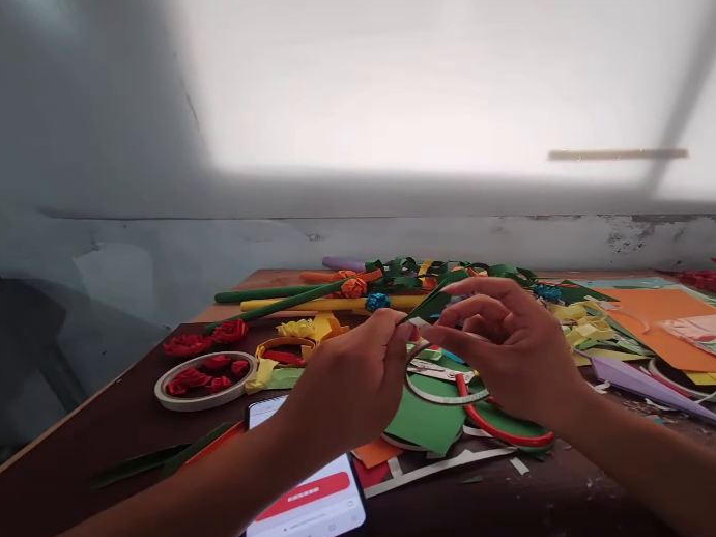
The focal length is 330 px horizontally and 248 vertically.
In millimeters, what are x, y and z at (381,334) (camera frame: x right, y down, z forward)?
(16, 57, 214)

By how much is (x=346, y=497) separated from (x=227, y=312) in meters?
0.425

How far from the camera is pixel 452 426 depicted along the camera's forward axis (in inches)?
10.78

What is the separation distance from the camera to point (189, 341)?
44.4 cm

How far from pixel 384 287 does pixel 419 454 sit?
1.038ft

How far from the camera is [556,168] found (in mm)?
610

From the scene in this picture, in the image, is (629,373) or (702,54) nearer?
(629,373)

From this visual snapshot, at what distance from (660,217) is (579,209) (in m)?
0.220

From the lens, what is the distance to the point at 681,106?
1.679 feet

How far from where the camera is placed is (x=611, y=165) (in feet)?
1.945

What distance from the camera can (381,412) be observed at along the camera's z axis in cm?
20.3

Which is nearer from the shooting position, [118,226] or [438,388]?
[438,388]

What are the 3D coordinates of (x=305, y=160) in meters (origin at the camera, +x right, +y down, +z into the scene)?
(-0.098, -0.285, 0.684)

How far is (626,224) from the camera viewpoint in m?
0.669

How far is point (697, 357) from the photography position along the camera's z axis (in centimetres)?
32.2

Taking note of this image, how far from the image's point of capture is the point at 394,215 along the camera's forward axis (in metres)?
0.719

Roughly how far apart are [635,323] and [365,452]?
0.439 m

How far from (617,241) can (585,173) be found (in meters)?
0.252

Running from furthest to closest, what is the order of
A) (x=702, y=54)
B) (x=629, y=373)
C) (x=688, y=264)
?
(x=688, y=264), (x=702, y=54), (x=629, y=373)

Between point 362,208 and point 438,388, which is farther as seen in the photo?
point 362,208

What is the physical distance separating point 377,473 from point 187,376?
24.0cm

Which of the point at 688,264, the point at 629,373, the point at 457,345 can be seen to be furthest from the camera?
the point at 688,264

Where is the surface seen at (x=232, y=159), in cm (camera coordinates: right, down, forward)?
(-23.5, -28.3, 70.2)
